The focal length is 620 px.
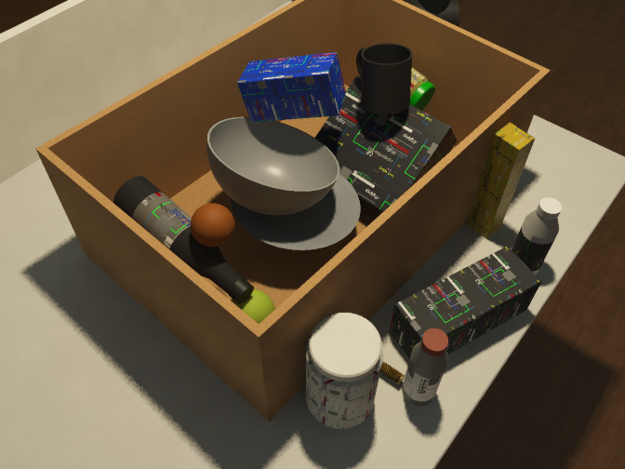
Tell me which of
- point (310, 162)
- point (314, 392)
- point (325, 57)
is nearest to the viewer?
point (314, 392)

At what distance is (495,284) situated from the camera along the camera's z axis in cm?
83.6

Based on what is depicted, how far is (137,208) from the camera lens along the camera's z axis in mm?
839

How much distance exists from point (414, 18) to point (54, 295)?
2.320ft

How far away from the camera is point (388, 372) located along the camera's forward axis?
32.15 inches

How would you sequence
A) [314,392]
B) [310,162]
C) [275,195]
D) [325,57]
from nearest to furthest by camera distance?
[314,392] < [275,195] < [325,57] < [310,162]

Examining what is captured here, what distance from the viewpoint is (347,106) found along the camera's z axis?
99.7cm

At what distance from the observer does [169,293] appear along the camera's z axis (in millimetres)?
752

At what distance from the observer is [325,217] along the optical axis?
36.68 inches

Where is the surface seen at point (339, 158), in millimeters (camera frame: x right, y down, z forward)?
(42, -121, 985)

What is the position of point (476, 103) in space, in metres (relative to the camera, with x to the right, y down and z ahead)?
(0.273, -0.217, 1.016)

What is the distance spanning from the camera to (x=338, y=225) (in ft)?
2.99

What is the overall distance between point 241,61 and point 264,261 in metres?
0.32

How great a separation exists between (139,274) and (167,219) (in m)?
0.08

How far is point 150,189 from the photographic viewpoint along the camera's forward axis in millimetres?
854

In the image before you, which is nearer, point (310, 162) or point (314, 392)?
point (314, 392)

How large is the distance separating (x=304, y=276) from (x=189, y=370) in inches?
8.54

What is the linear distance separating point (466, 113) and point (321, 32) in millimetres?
293

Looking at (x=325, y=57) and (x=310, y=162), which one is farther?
(x=310, y=162)

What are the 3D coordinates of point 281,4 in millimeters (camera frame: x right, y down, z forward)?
(-70, -521, 1396)

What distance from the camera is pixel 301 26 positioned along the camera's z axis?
104.0cm

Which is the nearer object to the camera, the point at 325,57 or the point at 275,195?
the point at 275,195

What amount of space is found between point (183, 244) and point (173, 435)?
243 millimetres
